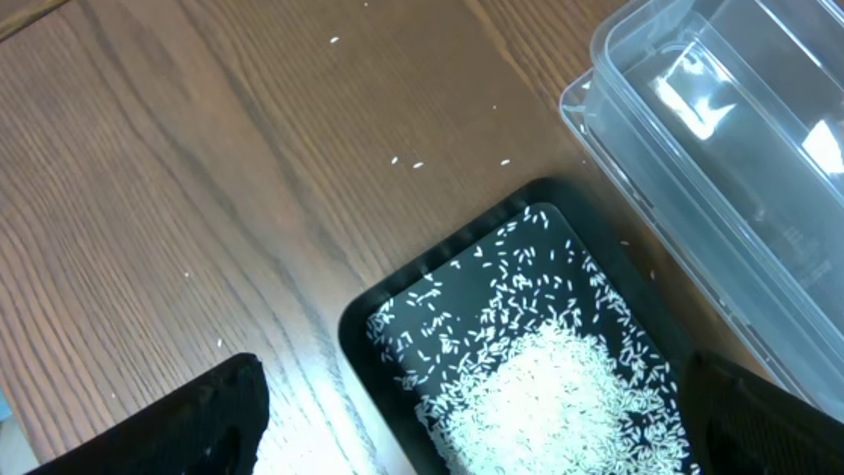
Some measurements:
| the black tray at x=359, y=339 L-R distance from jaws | left by 3.0 inches |
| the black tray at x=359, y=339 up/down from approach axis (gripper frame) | down by 6.7 inches |
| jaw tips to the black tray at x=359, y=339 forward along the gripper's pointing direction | 8.0 inches |
